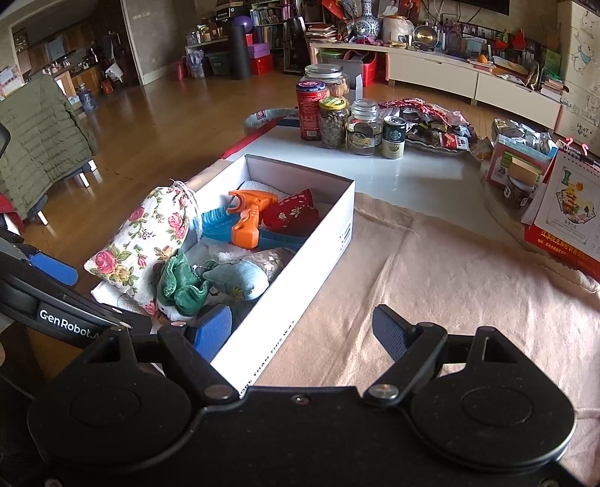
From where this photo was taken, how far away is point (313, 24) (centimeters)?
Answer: Estimated at 178.5 centimeters.
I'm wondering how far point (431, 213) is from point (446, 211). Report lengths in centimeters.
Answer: About 3.3 centimeters, straight-line.
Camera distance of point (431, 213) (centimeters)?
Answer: 45.8 centimeters from the camera.
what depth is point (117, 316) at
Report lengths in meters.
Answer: The depth is 0.145 meters.
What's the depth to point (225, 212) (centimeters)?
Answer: Point (225, 212) sits about 40.0 centimeters away.
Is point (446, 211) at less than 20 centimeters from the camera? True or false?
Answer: False.
